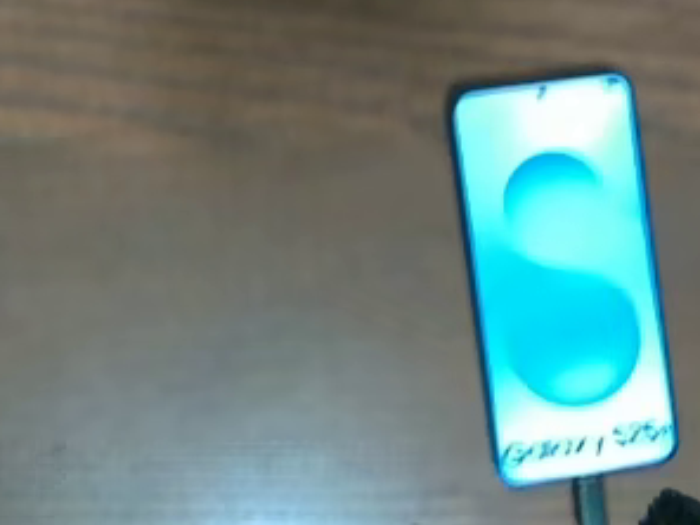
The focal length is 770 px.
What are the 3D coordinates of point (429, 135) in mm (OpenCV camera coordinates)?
(31, -50, 309)

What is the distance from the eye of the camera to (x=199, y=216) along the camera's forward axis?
29.6 cm

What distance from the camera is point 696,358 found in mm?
325

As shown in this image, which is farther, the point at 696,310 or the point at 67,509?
the point at 696,310

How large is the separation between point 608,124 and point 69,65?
0.212 metres

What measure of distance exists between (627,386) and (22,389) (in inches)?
9.30

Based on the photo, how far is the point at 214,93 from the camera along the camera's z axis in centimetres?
29.7

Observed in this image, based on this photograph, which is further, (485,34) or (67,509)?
(485,34)

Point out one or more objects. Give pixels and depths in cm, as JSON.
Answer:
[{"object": "phone", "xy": [561, 280], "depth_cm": 30.8}]

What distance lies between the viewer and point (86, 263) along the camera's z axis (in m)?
0.289

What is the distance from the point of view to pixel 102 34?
0.953 feet

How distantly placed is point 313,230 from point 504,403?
0.101 meters

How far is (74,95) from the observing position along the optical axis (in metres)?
0.289

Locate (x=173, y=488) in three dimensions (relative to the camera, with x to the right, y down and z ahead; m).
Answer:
(-0.069, 0.088, 0.294)

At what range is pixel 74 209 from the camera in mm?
289

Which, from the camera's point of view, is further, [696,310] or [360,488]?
[696,310]

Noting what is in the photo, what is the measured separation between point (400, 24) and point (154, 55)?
0.320 ft

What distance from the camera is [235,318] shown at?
0.977 feet
